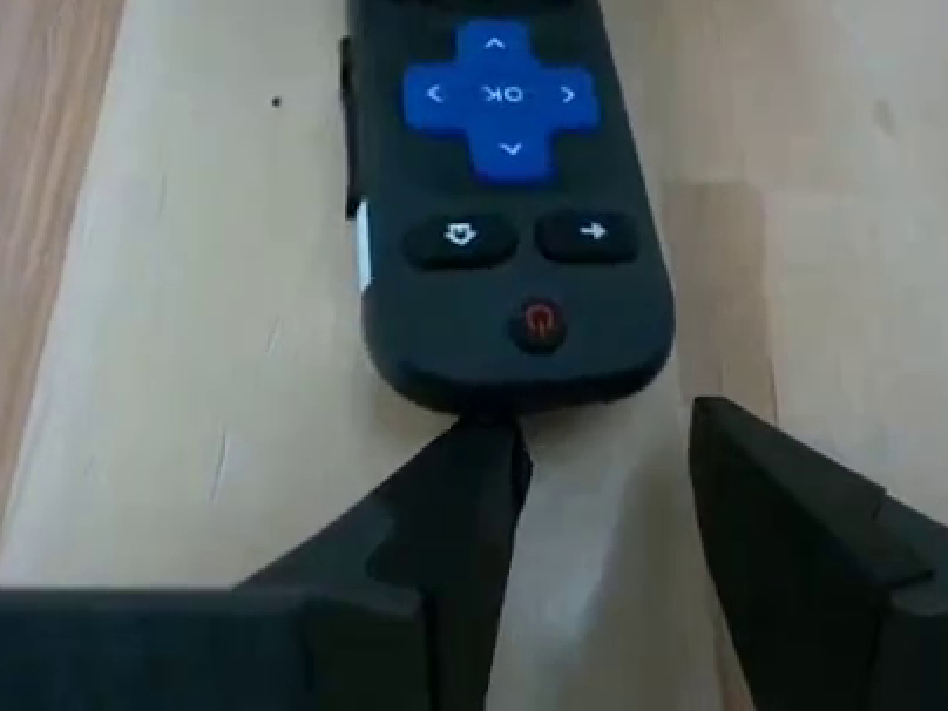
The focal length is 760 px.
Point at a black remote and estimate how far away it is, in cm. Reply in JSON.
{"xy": [512, 268], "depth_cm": 9.8}
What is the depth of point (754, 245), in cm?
12.7
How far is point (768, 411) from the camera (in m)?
0.12
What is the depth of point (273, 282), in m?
0.11
